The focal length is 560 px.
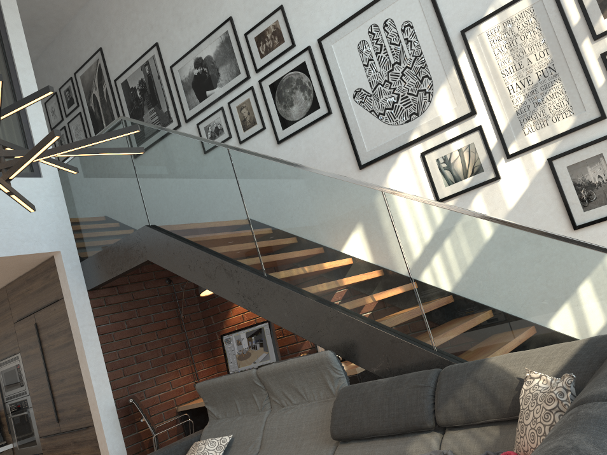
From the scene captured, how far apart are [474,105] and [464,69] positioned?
27cm

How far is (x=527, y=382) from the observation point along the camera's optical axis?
2320 mm

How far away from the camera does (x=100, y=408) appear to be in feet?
15.9

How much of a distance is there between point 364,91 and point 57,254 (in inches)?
120

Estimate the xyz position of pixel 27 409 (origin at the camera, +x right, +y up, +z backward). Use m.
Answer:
(-2.96, -1.95, -6.06)

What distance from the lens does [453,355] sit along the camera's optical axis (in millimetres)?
3006

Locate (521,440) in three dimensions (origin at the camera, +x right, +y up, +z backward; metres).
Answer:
(0.85, -0.83, -2.20)

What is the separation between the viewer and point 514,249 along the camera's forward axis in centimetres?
277

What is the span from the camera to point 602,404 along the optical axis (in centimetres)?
148

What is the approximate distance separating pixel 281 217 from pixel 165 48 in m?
3.30

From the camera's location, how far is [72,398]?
5.08 meters

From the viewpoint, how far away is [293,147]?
507 centimetres

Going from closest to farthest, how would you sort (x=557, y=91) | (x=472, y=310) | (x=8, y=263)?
1. (x=472, y=310)
2. (x=557, y=91)
3. (x=8, y=263)

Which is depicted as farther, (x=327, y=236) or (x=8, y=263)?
(x=8, y=263)

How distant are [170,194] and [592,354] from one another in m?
3.12

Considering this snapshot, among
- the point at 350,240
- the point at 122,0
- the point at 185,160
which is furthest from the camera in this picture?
the point at 122,0

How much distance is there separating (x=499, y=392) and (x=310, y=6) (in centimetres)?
363

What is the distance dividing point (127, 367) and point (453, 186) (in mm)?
3296

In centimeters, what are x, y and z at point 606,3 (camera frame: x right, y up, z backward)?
(186, 138, -347)

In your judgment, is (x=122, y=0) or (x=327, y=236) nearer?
(x=327, y=236)

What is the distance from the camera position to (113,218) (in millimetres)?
4854

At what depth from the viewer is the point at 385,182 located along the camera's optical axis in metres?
4.51

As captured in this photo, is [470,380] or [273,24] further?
[273,24]
